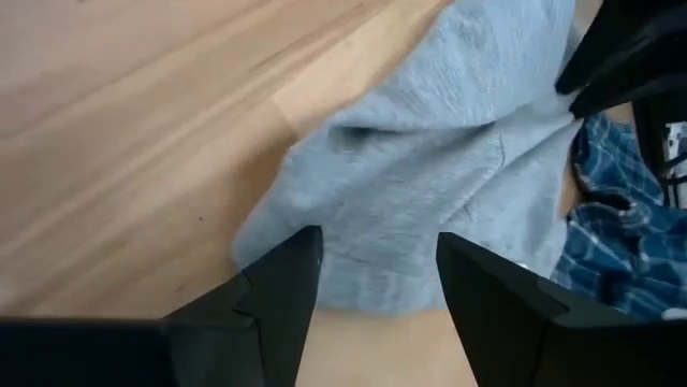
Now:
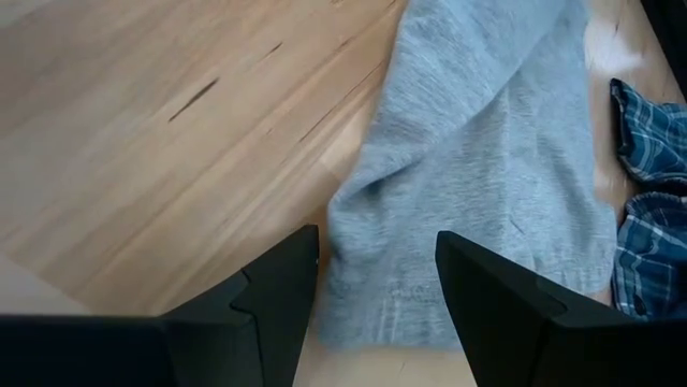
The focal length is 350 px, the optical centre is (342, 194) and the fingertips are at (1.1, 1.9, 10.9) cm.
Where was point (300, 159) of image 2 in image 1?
[250, 88]
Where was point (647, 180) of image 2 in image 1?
[593, 190]
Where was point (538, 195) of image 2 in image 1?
[503, 190]
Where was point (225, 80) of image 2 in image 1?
out of view
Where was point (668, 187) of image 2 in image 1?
[609, 199]
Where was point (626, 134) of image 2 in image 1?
[583, 143]
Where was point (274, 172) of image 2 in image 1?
[213, 97]
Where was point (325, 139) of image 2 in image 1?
[287, 71]
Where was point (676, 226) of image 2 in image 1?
[609, 237]
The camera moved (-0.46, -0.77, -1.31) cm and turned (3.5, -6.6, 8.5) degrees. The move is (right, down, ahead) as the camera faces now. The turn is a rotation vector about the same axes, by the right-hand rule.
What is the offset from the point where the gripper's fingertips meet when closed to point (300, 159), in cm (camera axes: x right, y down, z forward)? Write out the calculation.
Same point in image 1: (250, 88)
Lens distortion: small
Corrected for the turn = (250, 88) rotated by (-3.5, 6.6, -8.5) degrees = (281, 124)
Parallax in y = 124 - 159 = -35 px
Pixels from centre = 124 - 194 = -70 px
Depth = (focal length * move down - pixels from centre * move ahead) / parallax = (350 * (-0.77) - (-70) * (-1.31)) / (-35) = (-269.5 - 91.7) / (-35) = -361.2 / (-35) = 10.3 cm
Right of the camera = (x - centre x) * depth / focal length = (300 - 342) * 10.3 / 350 = -1.2 cm
Down from the camera = (y - centre y) * depth / focal length = (159 - 194) * 10.3 / 350 = -1.0 cm
From the fingertips = (right, down, depth) - fingertips = (-1.2, -1.0, 10.3) - (1.1, 1.9, 10.9) = (-2.3, -2.9, -0.6) cm
Between the fingers? no
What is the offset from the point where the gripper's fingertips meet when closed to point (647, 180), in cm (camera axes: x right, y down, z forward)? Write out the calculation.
Same point in image 1: (593, 190)
Lens distortion: small
Corrected for the turn = (593, 190) rotated by (-3.5, 6.6, -8.5) degrees = (657, 168)
Parallax in y = 168 - 180 = -12 px
Pixels from centre = 168 - 194 = -26 px
Depth = (focal length * move down - pixels from centre * move ahead) / parallax = (350 * (-0.77) - (-26) * (-1.31)) / (-12) = (-269.5 - 34.06) / (-12) = -303.56 / (-12) = 25.3 cm
Right of the camera ~ 22.4 cm
Down from the camera ~ -1.0 cm
From the fingertips = (right, down, depth) - fingertips = (22.4, -1.0, 25.3) - (1.1, 1.9, 10.9) = (21.3, -2.9, 14.4) cm
Between the fingers? no
